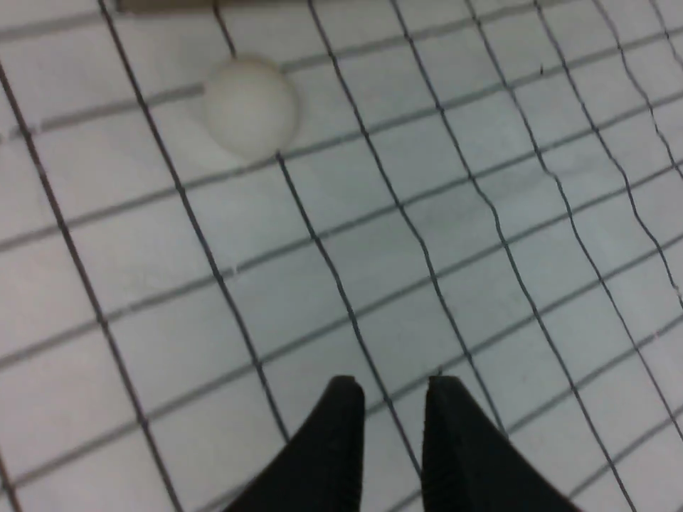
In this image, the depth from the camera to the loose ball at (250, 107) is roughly 0.27 metres.
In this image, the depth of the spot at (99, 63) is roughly 0.29 metres.
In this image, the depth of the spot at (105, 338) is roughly 0.26 metres.
